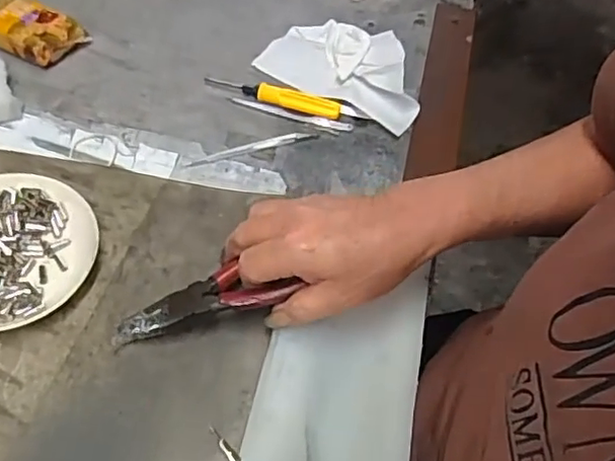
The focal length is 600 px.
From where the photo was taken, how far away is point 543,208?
35.5 centimetres

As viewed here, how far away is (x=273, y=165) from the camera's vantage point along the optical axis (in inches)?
18.28

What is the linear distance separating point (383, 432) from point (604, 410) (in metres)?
0.14

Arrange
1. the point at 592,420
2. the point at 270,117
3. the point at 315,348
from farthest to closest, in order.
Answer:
1. the point at 270,117
2. the point at 315,348
3. the point at 592,420

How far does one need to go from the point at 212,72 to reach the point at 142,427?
0.30 metres

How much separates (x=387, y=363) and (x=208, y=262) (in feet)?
0.46

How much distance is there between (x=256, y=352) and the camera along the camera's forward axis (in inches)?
14.72

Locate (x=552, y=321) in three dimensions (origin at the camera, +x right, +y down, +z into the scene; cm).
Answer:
(10.8, 4.0, 26.9)

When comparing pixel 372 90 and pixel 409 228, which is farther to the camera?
pixel 372 90

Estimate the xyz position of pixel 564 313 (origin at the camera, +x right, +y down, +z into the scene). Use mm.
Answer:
(112, 36, 265)

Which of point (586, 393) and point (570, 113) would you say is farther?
point (570, 113)

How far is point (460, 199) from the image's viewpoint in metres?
0.35

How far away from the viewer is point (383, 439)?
34.5 cm

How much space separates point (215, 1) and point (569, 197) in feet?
1.27

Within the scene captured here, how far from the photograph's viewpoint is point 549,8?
4.937 ft

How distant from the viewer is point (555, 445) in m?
0.25

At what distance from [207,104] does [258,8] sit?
0.14 metres

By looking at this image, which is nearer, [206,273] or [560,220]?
[560,220]

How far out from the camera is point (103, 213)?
0.43m

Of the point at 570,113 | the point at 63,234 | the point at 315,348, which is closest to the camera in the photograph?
the point at 315,348

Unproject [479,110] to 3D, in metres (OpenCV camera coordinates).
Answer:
(0.412, -0.287, 1.459)

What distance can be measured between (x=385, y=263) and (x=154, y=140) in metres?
0.23

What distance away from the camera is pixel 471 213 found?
1.135 ft
